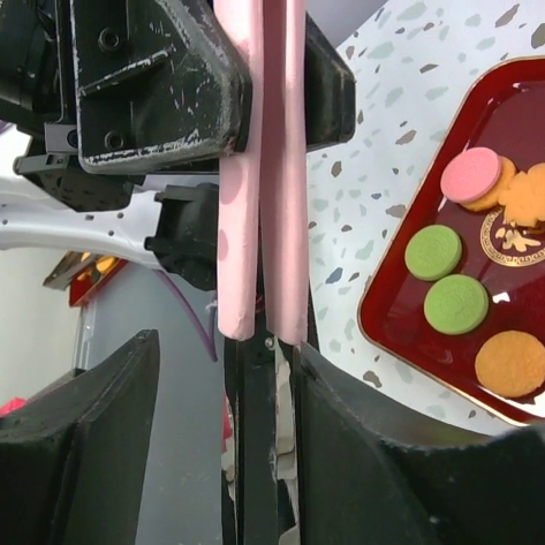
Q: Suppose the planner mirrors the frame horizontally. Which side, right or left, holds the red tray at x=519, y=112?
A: left
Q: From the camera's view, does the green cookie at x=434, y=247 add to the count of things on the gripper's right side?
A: yes
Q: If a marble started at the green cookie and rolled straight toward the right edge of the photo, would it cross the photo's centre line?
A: no
